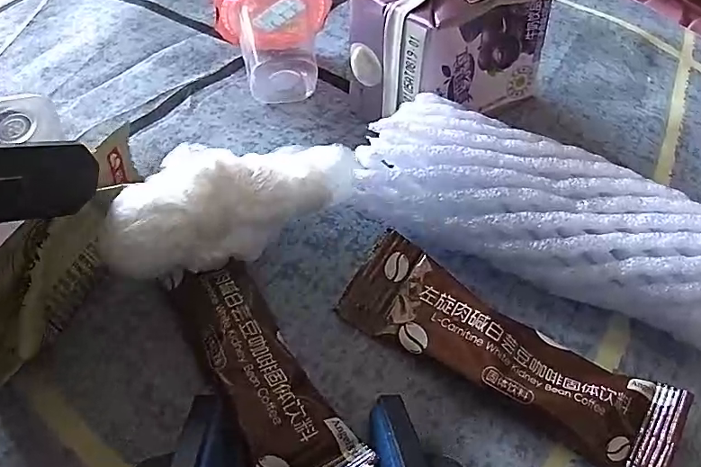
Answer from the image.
Turn this photo 90° to the right: does the brown coffee sachet at (270,392) end up above or below the green wrapper?
Answer: below
Does a push to the right in the image carry the white crumpled plastic wad toward or away from the green wrapper?
Answer: away from
Measuring in pixels up from the bottom edge of the photo, is the brown coffee sachet at (270,392) at a greater height than the white crumpled plastic wad?
Answer: no
